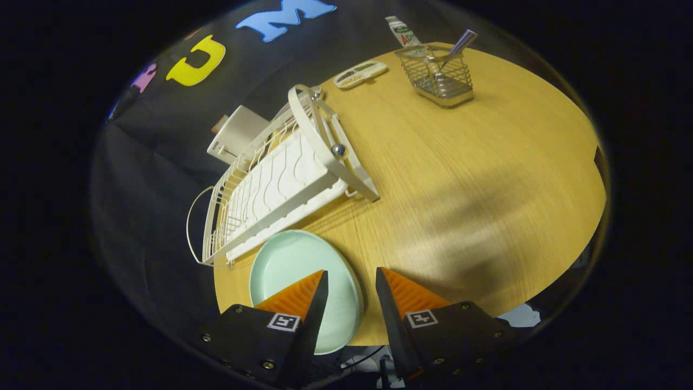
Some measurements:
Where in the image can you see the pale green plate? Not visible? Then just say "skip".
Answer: [292, 260]
